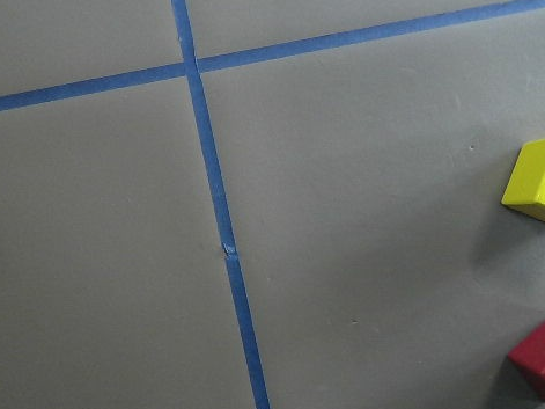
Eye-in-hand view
**How far from the camera would you say the spot at [304, 199] is? Measure in mm.**
389

**how far between the spot at [380, 408] and the spot at [304, 199]
Measure in mm.**
162

**How far off is the spot at [93, 5] from whoever took this picture? Measure in mm.**
385

**Q: distance between the spot at [355, 5] and the spot at [514, 74]? Measure in mm.**
129

**How far is the spot at [355, 5] from where the picture was taken? Measure in mm.**
394

**How far into the scene is the spot at [232, 265], counting from the camera? Measure in mm.**
385

**Let me know the depth of the spot at [380, 408]. Measure in mm.**
387

**how far away is the spot at [89, 302] from the camera in this shot
Measure in mm.**
379

